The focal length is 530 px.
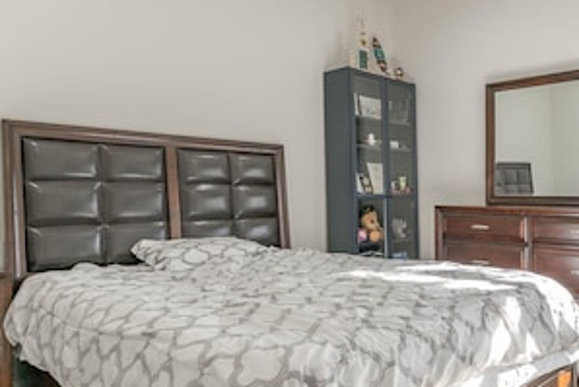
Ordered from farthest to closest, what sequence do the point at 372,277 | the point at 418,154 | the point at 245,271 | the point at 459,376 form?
the point at 418,154 → the point at 245,271 → the point at 372,277 → the point at 459,376

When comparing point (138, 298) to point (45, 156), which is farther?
point (45, 156)

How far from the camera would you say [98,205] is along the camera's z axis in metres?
3.03

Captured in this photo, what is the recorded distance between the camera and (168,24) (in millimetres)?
3469

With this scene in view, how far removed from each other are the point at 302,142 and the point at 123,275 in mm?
1833

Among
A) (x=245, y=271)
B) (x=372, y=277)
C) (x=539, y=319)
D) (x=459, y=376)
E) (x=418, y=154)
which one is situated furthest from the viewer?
(x=418, y=154)

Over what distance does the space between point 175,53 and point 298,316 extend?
2.35m

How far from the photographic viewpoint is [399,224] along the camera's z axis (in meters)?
4.32

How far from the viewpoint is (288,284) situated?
2167mm

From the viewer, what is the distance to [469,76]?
13.3 ft

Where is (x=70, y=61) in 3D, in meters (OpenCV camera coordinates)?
(-1.07, -0.67, 3.15)

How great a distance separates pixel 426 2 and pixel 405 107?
91 centimetres

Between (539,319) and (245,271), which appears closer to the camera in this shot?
(539,319)

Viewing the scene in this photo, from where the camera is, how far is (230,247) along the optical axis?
9.85 feet

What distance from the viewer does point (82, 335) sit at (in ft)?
6.41

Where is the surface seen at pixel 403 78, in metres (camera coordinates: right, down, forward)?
(1.00, -0.98, 4.51)

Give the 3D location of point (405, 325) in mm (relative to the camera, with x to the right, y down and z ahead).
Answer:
(327, 371, 1437)

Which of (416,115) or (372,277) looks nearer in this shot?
(372,277)

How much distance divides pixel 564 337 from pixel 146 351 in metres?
1.46

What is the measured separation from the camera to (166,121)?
3438mm

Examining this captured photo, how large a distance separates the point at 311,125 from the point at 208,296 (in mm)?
2295

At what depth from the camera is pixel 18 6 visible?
3.01 meters

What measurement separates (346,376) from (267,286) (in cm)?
99
